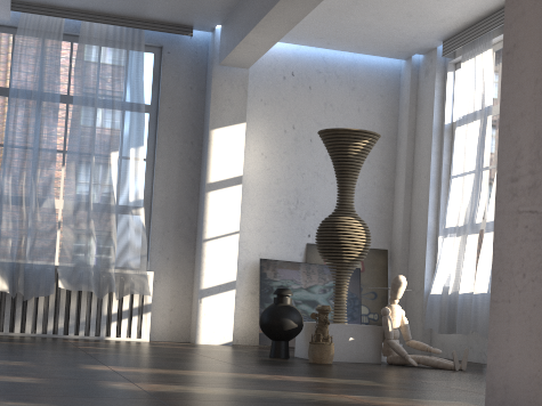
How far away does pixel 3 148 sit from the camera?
40.5ft

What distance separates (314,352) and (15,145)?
5210mm

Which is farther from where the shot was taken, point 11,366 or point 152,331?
point 152,331

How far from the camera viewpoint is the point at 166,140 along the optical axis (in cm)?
1302

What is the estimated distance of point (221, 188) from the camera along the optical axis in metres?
12.8

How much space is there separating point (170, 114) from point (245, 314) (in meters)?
2.73

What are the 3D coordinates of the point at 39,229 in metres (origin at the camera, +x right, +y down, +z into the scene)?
(-2.71, 0.32, 12.06)

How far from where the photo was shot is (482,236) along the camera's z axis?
465 inches

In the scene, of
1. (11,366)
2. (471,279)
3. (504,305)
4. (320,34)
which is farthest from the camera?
(320,34)

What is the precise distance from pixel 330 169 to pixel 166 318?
2.95 meters

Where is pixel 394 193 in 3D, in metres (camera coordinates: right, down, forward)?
(1.68, -0.13, 13.76)

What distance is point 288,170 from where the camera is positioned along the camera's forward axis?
13.4m

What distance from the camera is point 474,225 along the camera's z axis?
1137 cm

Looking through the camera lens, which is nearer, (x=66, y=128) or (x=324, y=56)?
(x=66, y=128)

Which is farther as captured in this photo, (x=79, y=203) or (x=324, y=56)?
(x=324, y=56)

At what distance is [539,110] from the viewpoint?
15.1 ft

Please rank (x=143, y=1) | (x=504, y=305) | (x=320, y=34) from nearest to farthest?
1. (x=504, y=305)
2. (x=143, y=1)
3. (x=320, y=34)

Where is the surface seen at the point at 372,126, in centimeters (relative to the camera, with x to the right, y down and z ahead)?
(138, -104, 1376)

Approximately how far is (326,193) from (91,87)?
131 inches

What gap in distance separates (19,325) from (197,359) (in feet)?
13.3

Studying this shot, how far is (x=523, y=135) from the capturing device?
4.72 metres

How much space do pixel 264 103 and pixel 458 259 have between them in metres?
3.51

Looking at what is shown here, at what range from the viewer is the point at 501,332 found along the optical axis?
15.5ft
